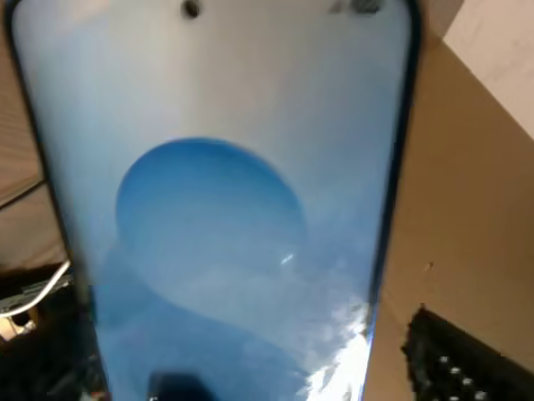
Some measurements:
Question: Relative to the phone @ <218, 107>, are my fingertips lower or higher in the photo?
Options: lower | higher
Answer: lower

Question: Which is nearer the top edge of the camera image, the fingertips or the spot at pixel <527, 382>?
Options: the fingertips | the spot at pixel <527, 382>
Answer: the fingertips

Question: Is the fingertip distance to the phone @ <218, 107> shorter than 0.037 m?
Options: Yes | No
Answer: No

